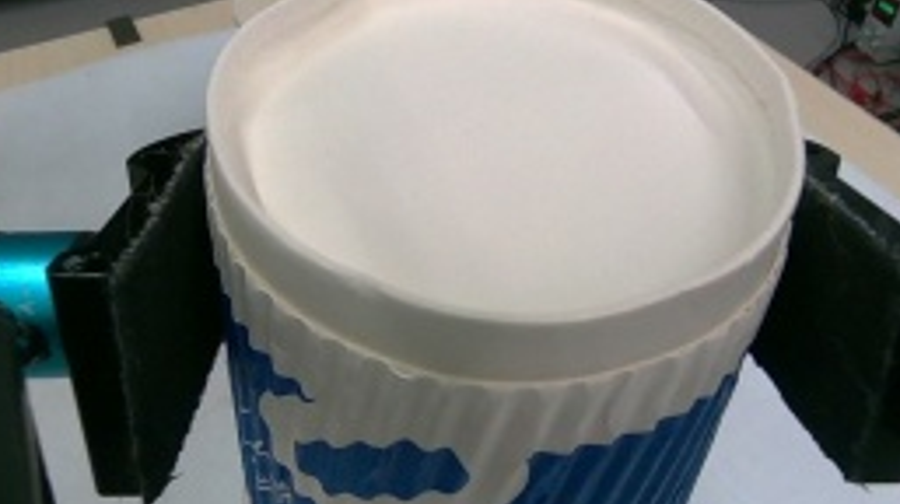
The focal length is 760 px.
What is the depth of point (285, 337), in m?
0.072
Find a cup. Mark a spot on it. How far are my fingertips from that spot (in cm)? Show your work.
Where the fingertips would meet: at (473, 264), depth ≈ 11.2 cm
Cup: at (509, 169), depth ≈ 7.9 cm
Forward = object depth − fingertip depth = 7.9 − 11.2 = -3.3 cm
Right of the fingertips ≈ 0.1 cm
Down from the fingertips ≈ -1.2 cm
Straight-line distance = √(forward² + right² + down²) = √((-3.3)² + 0.1² + (-1.2)²) = 3.5 cm
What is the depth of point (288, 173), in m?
0.076
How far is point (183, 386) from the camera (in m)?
0.088
